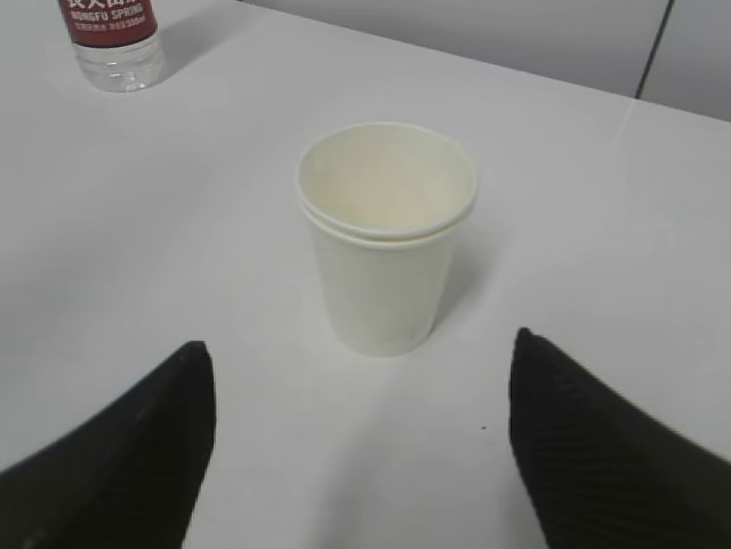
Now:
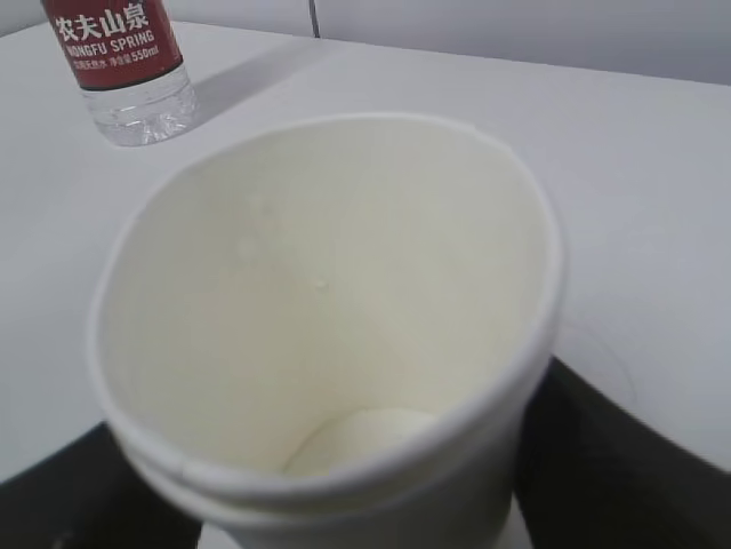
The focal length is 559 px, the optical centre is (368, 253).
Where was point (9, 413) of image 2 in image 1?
[126, 273]
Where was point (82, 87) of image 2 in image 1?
[79, 43]
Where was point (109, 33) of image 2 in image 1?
[111, 5]
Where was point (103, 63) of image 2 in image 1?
[104, 27]
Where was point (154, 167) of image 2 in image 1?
[146, 112]
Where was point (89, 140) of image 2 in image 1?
[71, 84]
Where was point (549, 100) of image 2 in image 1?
[433, 79]
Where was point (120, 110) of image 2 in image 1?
[112, 64]
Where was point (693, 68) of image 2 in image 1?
[521, 62]
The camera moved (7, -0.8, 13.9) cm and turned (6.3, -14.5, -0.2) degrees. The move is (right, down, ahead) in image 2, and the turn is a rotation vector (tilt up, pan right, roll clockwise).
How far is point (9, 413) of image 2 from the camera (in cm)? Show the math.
Same point in image 1: (126, 273)
Lens distortion: small
Without the rotation = (126, 273) rotated by (-6.3, 14.5, 0.2) degrees = (279, 331)
Parallax in x = 279 - 9 = 270 px
Pixels from centre = 279 - 368 = -89 px
Depth = (focal length × move right - pixels from centre × move ahead) / parallax = (559 × 7 - (-89) × 13.9) / 270 = (3913 - (-1237.1)) / 270 = 5150.1 / 270 = 19.1 cm
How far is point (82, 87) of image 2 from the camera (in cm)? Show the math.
Same point in image 1: (79, 43)
Lens distortion: small
Without the rotation = (79, 43) rotated by (-6.3, 14.5, 0.2) degrees = (247, 125)
Parallax in x = 247 - 82 = 165 px
Pixels from centre = 247 - 368 = -121 px
Depth = (focal length × move right - pixels from centre × move ahead) / parallax = (559 × 7 - (-121) × 13.9) / 165 = (3913 - (-1681.9)) / 165 = 5594.9 / 165 = 33.9 cm
